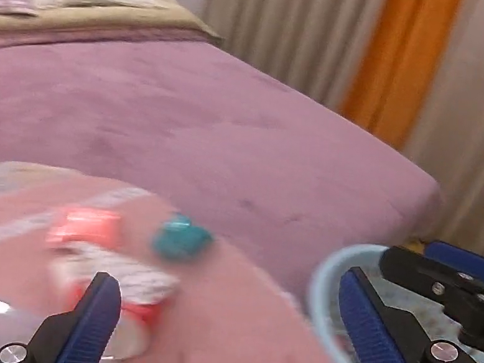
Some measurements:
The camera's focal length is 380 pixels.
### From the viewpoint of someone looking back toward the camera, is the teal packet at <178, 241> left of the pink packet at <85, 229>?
Yes

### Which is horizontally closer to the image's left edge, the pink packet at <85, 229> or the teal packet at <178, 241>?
The pink packet

